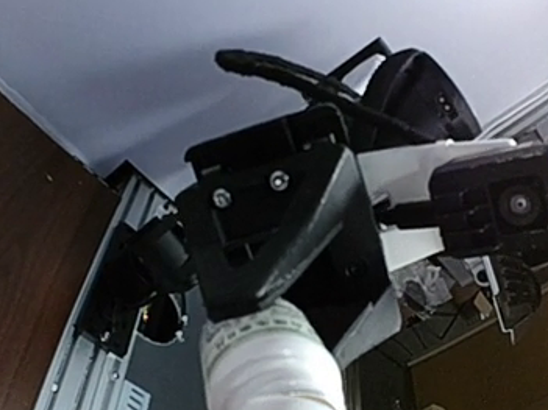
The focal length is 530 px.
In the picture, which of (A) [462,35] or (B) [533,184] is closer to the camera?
(B) [533,184]

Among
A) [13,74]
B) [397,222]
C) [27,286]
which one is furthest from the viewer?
[13,74]

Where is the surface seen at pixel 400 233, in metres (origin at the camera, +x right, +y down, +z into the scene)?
(0.051, 0.012, 0.210)

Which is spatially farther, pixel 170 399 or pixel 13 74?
pixel 13 74

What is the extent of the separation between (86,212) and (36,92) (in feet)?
0.680

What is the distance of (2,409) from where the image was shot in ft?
1.420

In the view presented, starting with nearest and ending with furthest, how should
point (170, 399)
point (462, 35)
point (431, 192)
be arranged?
point (431, 192) < point (170, 399) < point (462, 35)

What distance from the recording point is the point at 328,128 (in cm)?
20.2

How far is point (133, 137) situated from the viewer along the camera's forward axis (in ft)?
2.493

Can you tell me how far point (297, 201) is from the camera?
0.158 meters

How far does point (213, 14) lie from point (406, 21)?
256 millimetres

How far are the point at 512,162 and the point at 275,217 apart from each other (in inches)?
3.27

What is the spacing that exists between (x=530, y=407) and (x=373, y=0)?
2503 mm

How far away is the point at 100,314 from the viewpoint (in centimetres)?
59.1

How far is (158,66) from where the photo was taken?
0.696 meters

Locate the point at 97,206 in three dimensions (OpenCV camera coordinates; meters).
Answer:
(-0.245, 0.004, 0.704)

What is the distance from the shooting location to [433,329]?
149.71 inches

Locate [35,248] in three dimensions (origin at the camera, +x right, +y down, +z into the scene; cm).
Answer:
(-28.1, 5.4, 57.5)

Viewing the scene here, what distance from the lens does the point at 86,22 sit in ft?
2.165

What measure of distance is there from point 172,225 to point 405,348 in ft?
9.954

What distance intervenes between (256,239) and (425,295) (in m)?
0.855

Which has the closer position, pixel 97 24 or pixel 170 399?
pixel 170 399

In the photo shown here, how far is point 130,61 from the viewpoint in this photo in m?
0.692
